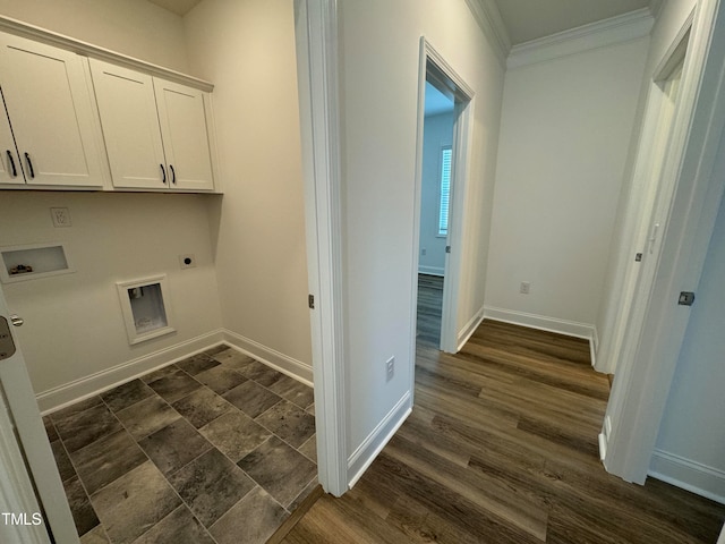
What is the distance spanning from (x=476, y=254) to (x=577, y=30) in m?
2.06

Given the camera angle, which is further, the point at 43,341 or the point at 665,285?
the point at 43,341

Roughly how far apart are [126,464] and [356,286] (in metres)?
1.61

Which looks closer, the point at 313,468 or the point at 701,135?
the point at 701,135

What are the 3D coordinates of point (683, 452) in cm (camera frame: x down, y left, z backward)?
(88, -156, -141)

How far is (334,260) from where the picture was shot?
1.11m

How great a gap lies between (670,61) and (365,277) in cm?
221

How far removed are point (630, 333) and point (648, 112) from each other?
5.42 feet

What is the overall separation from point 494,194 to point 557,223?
0.68 m

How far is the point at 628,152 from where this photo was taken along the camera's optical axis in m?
2.49

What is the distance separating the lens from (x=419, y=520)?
1283 millimetres

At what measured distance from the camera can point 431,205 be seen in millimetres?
5316

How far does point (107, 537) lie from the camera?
48.2 inches

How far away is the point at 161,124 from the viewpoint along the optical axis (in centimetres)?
204

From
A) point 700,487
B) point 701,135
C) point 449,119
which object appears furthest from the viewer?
point 449,119

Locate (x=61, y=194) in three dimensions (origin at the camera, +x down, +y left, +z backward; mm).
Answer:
(-494, 1913, -1841)

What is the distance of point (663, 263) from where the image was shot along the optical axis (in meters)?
1.24

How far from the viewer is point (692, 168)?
1.15 meters

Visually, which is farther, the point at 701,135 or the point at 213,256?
the point at 213,256

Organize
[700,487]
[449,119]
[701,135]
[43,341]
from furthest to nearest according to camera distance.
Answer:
[449,119], [43,341], [700,487], [701,135]

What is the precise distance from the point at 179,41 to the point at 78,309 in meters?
2.17

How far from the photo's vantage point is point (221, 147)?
2307mm

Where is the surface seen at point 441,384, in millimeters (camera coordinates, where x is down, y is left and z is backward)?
(872, -609, -2240)
